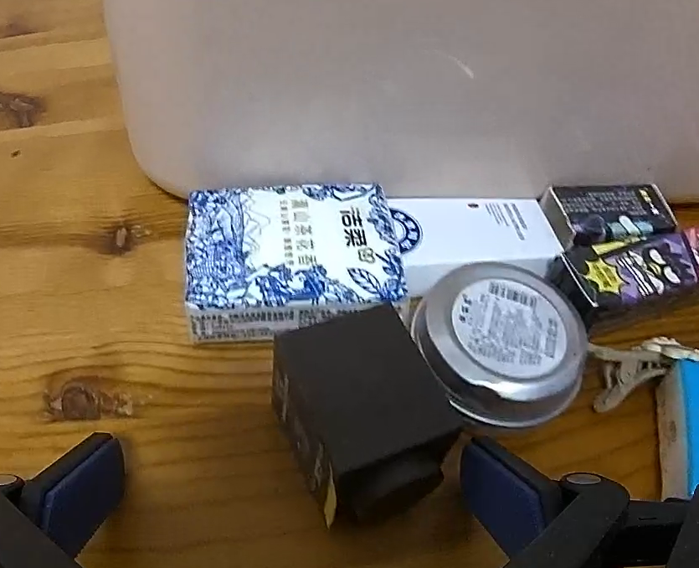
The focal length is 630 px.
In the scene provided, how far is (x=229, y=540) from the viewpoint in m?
0.146

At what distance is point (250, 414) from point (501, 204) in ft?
0.372

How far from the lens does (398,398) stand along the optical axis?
14.3 centimetres

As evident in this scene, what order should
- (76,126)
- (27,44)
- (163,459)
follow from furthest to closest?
1. (27,44)
2. (76,126)
3. (163,459)

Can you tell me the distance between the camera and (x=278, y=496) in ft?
0.512

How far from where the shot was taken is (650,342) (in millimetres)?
195

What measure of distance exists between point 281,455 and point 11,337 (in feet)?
0.306

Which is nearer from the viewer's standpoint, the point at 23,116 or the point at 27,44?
the point at 23,116

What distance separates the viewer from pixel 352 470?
13.1cm

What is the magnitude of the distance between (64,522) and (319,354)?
7.1 centimetres

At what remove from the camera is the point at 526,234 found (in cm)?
20.8

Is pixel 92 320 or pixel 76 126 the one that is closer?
pixel 92 320

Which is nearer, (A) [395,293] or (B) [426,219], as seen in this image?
(A) [395,293]

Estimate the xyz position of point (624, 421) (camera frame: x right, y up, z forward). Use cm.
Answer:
(8.8, -4.3, 18.2)

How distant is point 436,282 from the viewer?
0.598 feet

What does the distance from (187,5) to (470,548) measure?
159 mm

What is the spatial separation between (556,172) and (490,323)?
0.236 feet

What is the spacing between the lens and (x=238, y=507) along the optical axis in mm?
152

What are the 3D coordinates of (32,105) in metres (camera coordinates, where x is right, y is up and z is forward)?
(-0.144, 0.084, 0.253)

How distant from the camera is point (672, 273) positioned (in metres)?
0.194

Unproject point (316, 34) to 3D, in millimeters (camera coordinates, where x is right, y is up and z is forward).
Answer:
(-8, 66, 157)

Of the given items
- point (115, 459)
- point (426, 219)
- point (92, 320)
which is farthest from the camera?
point (426, 219)

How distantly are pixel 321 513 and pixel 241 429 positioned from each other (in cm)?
3.3
